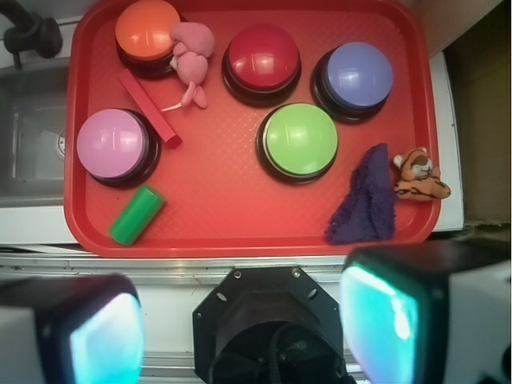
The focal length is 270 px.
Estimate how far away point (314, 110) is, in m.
0.266
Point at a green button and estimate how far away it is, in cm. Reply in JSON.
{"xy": [302, 140], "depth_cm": 26.3}
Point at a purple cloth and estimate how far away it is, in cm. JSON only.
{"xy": [364, 201], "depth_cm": 28.0}
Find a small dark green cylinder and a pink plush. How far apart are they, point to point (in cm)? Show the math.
Small dark green cylinder: at (138, 214), depth ≈ 26.6 cm
Pink plush: at (193, 54), depth ≈ 27.2 cm
Gap across the image ≈ 17.6 cm
Depth gap = 27.2 - 26.6 = 0.6 cm
Distance = √(gap across the image² + depth gap²) = √(17.6² + 0.6²) = 17.6 cm
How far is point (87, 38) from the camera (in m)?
0.296
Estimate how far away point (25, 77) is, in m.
0.308
